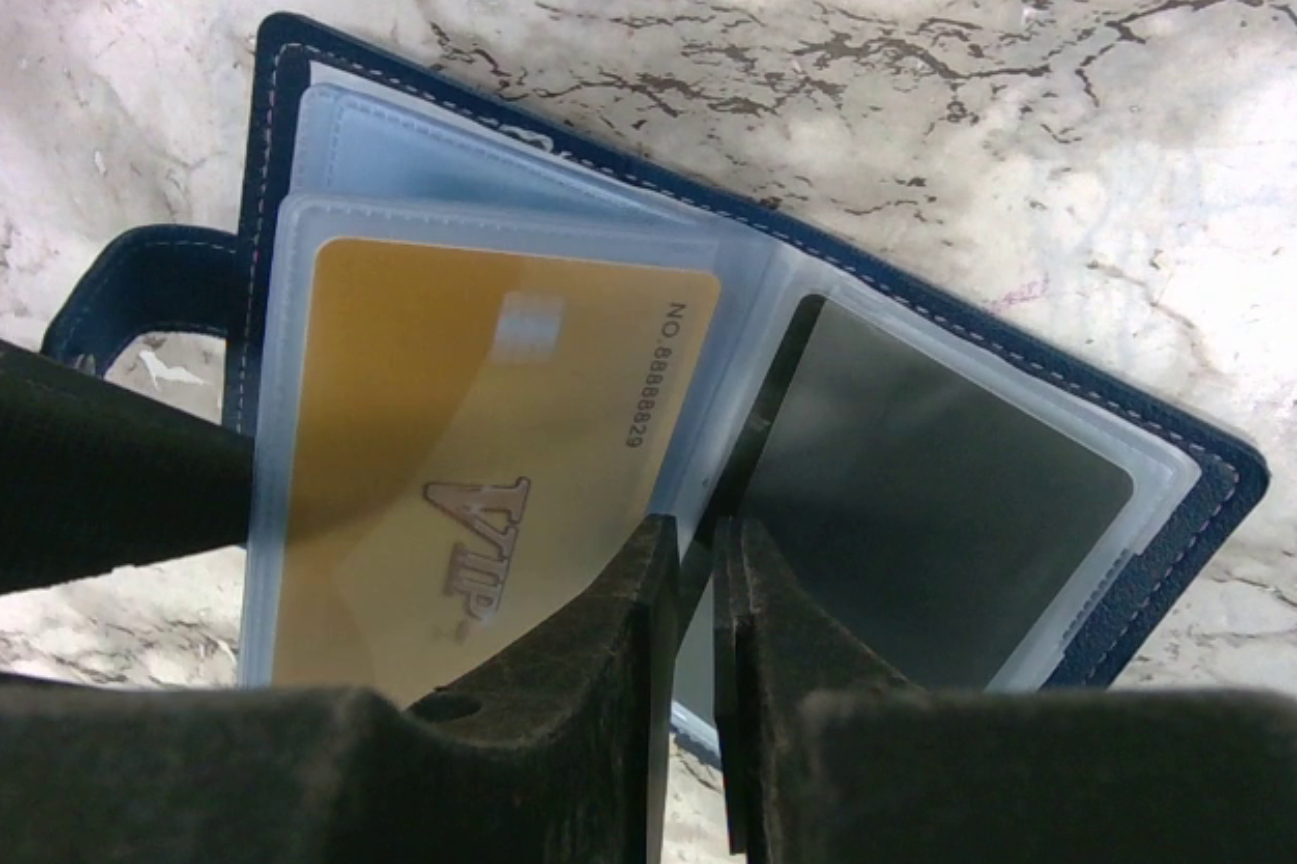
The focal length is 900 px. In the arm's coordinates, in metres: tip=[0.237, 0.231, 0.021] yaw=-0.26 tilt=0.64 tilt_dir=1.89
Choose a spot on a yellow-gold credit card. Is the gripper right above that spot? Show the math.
Yellow-gold credit card: at (460, 421)
Going straight down, the gripper lands at: (723, 511)
Gap right in the image ≈ -0.021 m
Gap up in the image ≈ 0.028 m
Image right, in the arm's axes = (cos(yaw), sin(yaw)) = (cos(-0.26), sin(-0.26)) = (0.966, -0.257)
Image up, in the arm's axes = (-sin(yaw), cos(yaw)) = (0.257, 0.966)
Move = gap right × image right + gap up × image up = -0.021 × (0.966, -0.257) + 0.028 × (0.257, 0.966) = (-0.013, 0.032) m
Target = tip + move = (0.237, 0.231) + (-0.013, 0.032) = (0.224, 0.263) m
Distance to move = √((-0.013)² + 0.032²) = 0.035 m
Lined up (within 0.02 m)? 0.035 ≥ 0.02, so no
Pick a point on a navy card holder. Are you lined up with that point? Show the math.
Navy card holder: at (1184, 465)
Going straight down, the gripper lands at: (723, 511)
Gap right in the image ≈ 0.071 m
Gap up in the image ≈ 0.020 m
Image right, in the arm's axes = (cos(yaw), sin(yaw)) = (cos(-0.26), sin(-0.26)) = (0.966, -0.257)
Image up, in the arm's axes = (-sin(yaw), cos(yaw)) = (0.257, 0.966)
Move = gap right × image right + gap up × image up = 0.071 × (0.966, -0.257) + 0.020 × (0.257, 0.966) = (0.074, 0.001) m
Target = tip + move = (0.237, 0.231) + (0.074, 0.001) = (0.311, 0.232) m
Distance to move = √(0.074² + 0.001²) = 0.074 m
Lined up (within 0.02 m)? 0.074 ≥ 0.02, so no
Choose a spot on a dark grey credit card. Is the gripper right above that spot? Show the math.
Dark grey credit card: at (937, 469)
Going straight down, the gripper lands at: (723, 511)
Gap right in the image ≈ 0.037 m
Gap up in the image ≈ 0.016 m
Image right, in the arm's axes = (cos(yaw), sin(yaw)) = (cos(-0.26), sin(-0.26)) = (0.966, -0.257)
Image up, in the arm's axes = (-sin(yaw), cos(yaw)) = (0.257, 0.966)
Move = gap right × image right + gap up × image up = 0.037 × (0.966, -0.257) + 0.016 × (0.257, 0.966) = (0.040, 0.006) m
Target = tip + move = (0.237, 0.231) + (0.040, 0.006) = (0.277, 0.237) m
Distance to move = √(0.040² + 0.006²) = 0.040 m
Lined up (within 0.02 m)? 0.040 ≥ 0.02, so no
